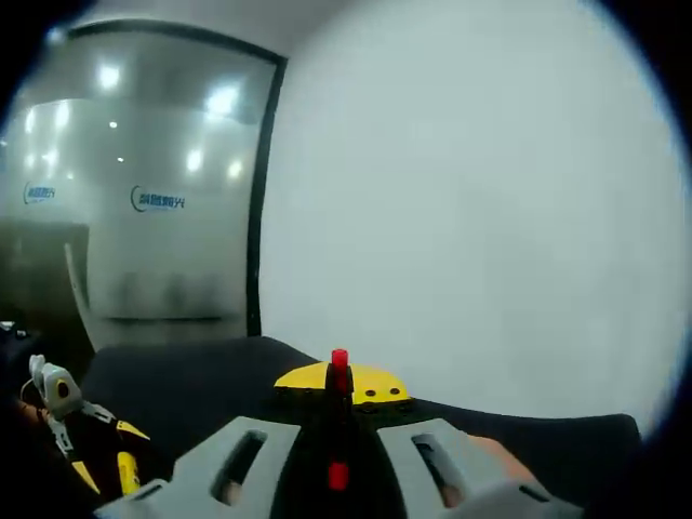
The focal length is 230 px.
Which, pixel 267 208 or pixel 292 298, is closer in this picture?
pixel 292 298

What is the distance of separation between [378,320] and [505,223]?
1.098 ft

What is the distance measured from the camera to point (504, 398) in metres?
0.284

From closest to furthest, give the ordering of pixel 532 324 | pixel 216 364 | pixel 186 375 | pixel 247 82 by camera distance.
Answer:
pixel 532 324, pixel 186 375, pixel 216 364, pixel 247 82

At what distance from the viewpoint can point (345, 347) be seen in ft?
1.865

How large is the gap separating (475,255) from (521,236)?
0.311 ft

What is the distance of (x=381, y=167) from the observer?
508mm

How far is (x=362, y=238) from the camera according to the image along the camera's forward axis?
1.783ft

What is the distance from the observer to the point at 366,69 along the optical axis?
1.796 feet

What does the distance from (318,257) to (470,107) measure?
1.814ft

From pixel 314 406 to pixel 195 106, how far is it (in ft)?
3.876

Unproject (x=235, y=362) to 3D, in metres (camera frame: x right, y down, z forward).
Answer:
(-0.313, 0.299, 0.562)

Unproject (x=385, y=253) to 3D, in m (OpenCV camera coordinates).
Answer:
(0.092, -0.013, 0.496)

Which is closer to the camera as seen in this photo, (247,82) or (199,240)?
(199,240)

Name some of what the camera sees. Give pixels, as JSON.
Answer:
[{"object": "glass partition", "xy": [151, 195]}]

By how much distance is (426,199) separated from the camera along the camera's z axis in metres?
0.428

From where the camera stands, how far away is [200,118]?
28.90 inches

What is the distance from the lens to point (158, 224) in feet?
2.142
